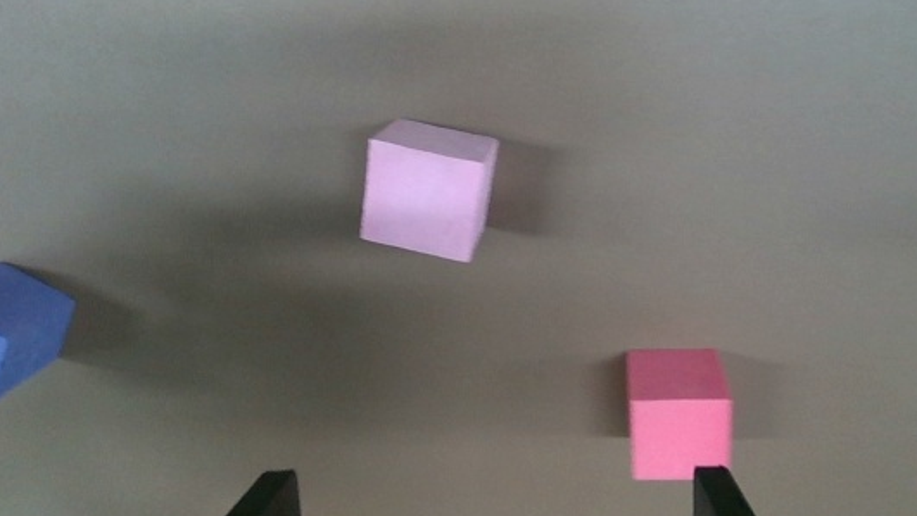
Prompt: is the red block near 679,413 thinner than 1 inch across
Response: no

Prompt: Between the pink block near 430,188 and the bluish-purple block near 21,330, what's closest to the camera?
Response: the pink block

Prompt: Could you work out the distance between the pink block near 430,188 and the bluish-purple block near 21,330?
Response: roughly 11.9 inches

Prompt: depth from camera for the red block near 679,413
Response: roughly 15.9 inches

